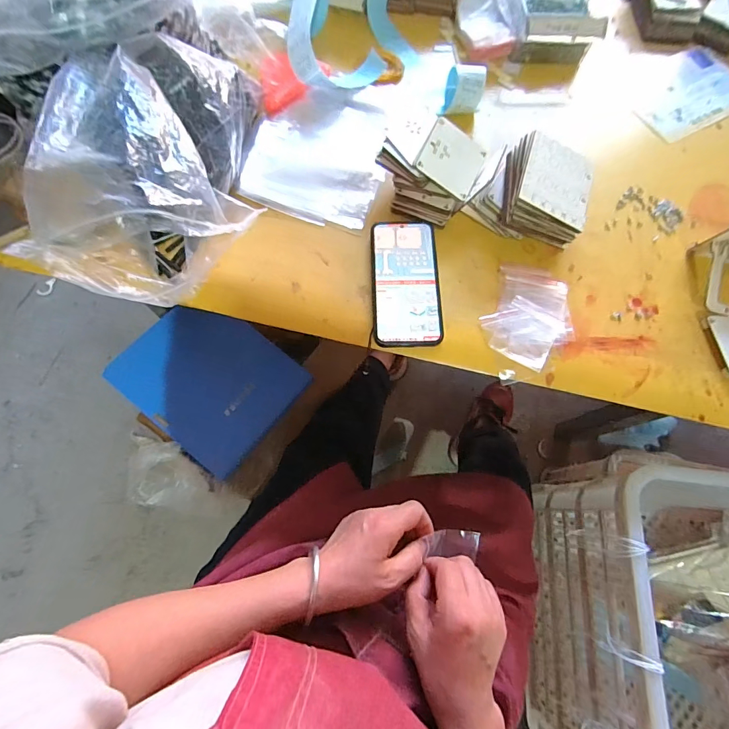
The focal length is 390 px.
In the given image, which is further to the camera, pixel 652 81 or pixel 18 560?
pixel 18 560

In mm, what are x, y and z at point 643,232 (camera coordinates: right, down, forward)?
(363, -172, 505)

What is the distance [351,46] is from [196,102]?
32.1 cm

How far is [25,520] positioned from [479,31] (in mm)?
1463

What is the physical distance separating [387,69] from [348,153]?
0.532ft

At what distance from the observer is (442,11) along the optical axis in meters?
0.630

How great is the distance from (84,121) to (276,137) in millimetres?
239

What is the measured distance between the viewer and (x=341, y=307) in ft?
1.484

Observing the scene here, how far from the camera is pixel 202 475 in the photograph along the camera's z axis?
0.742 m

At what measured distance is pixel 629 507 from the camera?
460 mm

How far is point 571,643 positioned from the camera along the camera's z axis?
1.801 ft

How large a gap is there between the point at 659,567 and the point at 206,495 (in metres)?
0.842

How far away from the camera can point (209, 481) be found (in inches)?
29.01

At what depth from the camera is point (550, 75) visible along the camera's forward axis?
24.90 inches

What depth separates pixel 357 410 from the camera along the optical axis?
931 mm

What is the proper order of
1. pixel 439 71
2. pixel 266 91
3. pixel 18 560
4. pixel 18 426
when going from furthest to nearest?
pixel 18 426
pixel 18 560
pixel 439 71
pixel 266 91

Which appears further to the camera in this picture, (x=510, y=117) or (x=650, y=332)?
(x=510, y=117)

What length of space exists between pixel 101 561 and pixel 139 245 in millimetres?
907

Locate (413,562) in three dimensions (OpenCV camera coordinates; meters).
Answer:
(0.048, 0.194, 0.380)

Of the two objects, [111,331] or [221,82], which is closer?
[221,82]

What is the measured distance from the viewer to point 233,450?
0.751m

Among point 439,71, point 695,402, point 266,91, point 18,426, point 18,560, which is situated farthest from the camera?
point 18,426

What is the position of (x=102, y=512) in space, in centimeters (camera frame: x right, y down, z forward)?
(-66.1, 37.4, 98.1)
